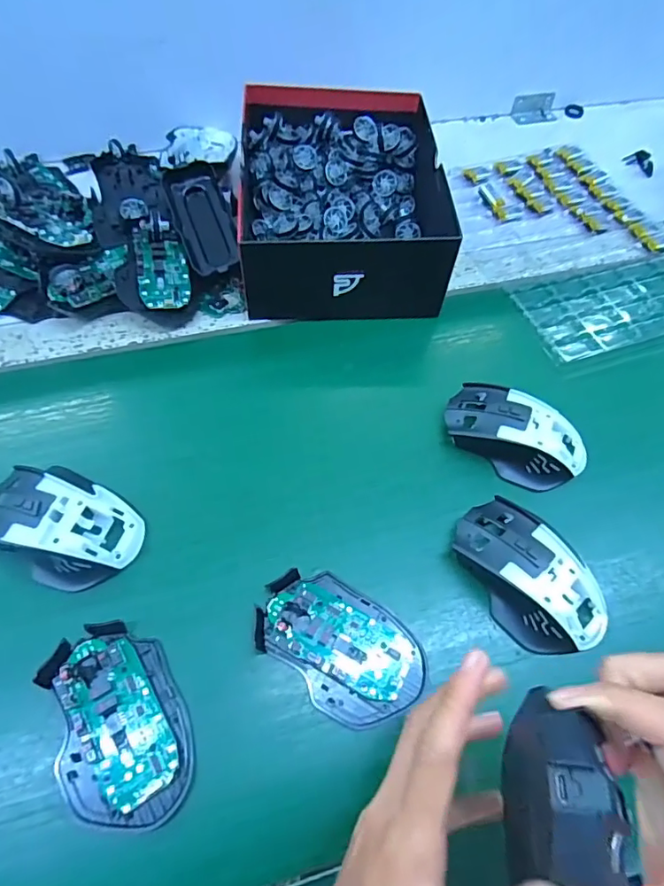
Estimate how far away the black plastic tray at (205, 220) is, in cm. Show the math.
Edges: (188, 165), (219, 273)
Physical size ≈ 10.9 cm
Size in the image = √((219 - 188)² + (273 - 165)²) = 112 px
Focal length ≈ 520 px
Distance = focal length · physical size / size in the image = 520 · 10.9 / 112 = 50.6 cm
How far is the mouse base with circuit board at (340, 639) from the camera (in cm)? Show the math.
Edges: (269, 582), (404, 711)
Physical size ≈ 12.4 cm
Size in the image = √((404 - 269)² + (711 - 582)²) = 187 px
Distance = focal length · physical size / size in the image = 520 · 12.4 / 187 = 34.5 cm
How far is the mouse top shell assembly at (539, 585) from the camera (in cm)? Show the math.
Edges: (470, 509), (591, 649)
Physical size ≈ 12.9 cm
Size in the image = √((591 - 470)² + (649 - 509)²) = 185 px
Distance = focal length · physical size / size in the image = 520 · 12.9 / 185 = 36.3 cm
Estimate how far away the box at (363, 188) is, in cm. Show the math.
Edges: (348, 89), (348, 320)
Physical size ≈ 23.4 cm
Size in the image = 320 - 89 = 231 px
Distance = focal length · physical size / size in the image = 520 · 23.4 / 231 = 52.7 cm
